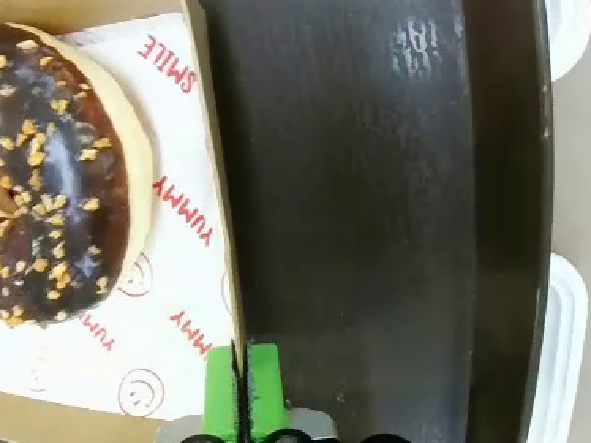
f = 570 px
> what is distance of the spot at (547, 48) to the camera
12.7cm
> Need depth of the spot at (318, 146) from the camera.
17.4cm
> For this photo, is the spot at (478, 239) or the spot at (587, 280) closer to the camera?
The spot at (478, 239)
> What is the depth value of the spot at (323, 68)?
16.5cm
> Tell me the distance between the camera and the spot at (179, 182).
16.3cm
